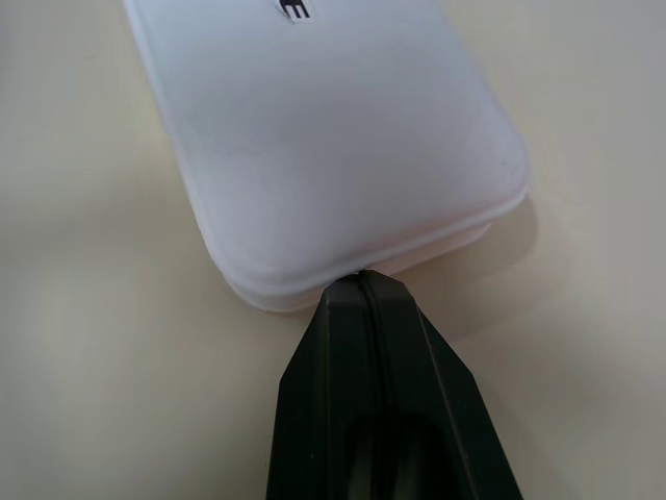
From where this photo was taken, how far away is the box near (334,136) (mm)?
92 mm

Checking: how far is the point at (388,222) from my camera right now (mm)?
87 mm

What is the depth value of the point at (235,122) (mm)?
91 mm

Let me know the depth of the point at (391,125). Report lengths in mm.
95 mm

